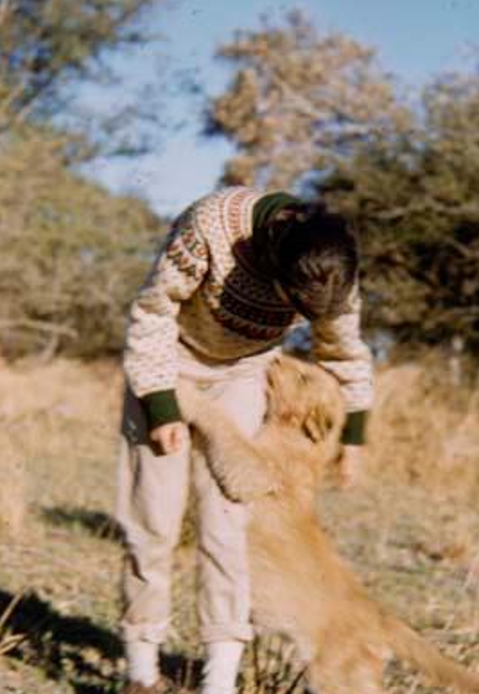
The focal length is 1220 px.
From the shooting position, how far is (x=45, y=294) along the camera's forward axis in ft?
54.7

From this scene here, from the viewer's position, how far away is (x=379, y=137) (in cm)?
1376

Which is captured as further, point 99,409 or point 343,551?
point 99,409

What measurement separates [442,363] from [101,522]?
6.80m

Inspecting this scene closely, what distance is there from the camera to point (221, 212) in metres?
3.70

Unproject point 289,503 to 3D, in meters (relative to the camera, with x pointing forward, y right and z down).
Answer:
(3.85, 0.16, 0.50)

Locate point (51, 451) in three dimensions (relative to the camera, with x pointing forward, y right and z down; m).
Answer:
(10.28, -1.60, 0.88)

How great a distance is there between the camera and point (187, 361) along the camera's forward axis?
157 inches

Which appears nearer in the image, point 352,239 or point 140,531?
point 352,239

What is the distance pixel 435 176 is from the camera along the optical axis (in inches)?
532

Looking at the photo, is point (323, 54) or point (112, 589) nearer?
point (112, 589)

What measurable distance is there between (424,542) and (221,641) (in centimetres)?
402

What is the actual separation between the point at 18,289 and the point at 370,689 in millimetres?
13780

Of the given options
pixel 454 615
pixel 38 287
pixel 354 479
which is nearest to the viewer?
pixel 354 479

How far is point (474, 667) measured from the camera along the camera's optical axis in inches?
189

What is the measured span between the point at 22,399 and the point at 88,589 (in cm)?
767

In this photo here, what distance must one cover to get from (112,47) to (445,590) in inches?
553

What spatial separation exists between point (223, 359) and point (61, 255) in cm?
1361

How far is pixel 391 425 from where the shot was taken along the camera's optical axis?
463 inches

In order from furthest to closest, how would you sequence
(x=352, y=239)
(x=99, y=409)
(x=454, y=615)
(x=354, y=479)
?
1. (x=99, y=409)
2. (x=454, y=615)
3. (x=354, y=479)
4. (x=352, y=239)

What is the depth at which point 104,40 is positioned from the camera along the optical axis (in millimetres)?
18644

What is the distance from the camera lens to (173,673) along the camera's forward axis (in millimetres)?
4519

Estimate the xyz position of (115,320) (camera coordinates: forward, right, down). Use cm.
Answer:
(1709, -173, -37)
